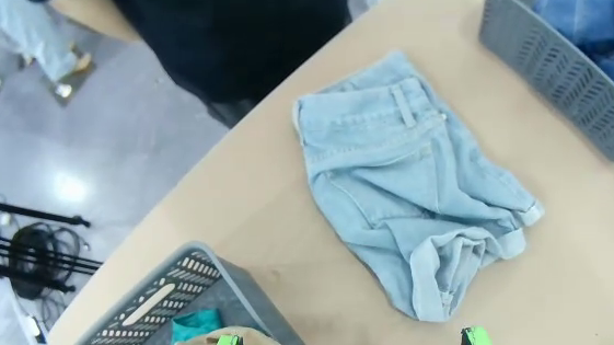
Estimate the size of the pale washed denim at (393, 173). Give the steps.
Actual size ≈ 27.6 cm
Opposite edges: (320, 92), (480, 268)
Apparent size = sqrt((480 - 320)^2 + (268 - 92)^2) = 238 px
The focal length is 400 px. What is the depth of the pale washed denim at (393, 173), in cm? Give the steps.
Depth = focal length * actual size / apparent size = 400 * 27.6 / 238 = 46.4 cm
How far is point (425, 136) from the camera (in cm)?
46.0
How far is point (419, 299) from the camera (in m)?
0.403
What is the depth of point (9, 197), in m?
1.613
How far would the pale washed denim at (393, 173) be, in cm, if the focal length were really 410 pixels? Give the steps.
Depth = focal length * actual size / apparent size = 410 * 27.6 / 238 = 47.5 cm
